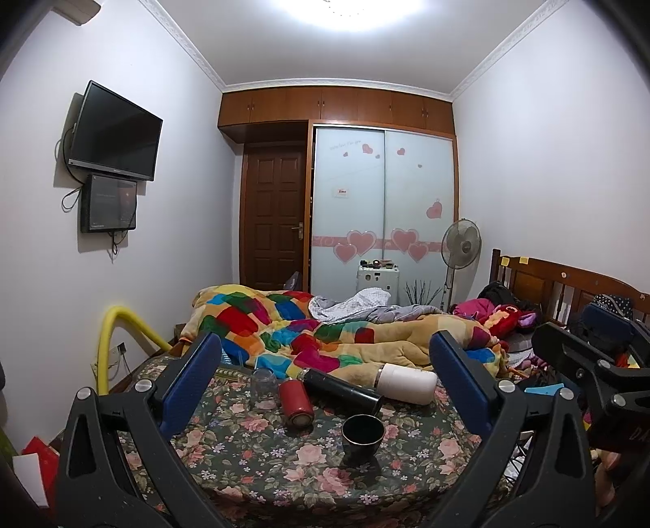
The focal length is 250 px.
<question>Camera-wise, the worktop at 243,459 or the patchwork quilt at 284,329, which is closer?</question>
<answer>the worktop</answer>
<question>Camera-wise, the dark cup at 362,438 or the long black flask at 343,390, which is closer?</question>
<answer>the dark cup</answer>
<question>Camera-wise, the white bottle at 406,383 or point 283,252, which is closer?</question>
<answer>the white bottle at 406,383</answer>
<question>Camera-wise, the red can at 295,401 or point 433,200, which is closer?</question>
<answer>the red can at 295,401</answer>
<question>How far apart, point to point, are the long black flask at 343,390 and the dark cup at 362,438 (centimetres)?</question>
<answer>about 13.3 cm</answer>
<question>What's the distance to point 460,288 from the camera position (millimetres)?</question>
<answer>about 2269 mm</answer>
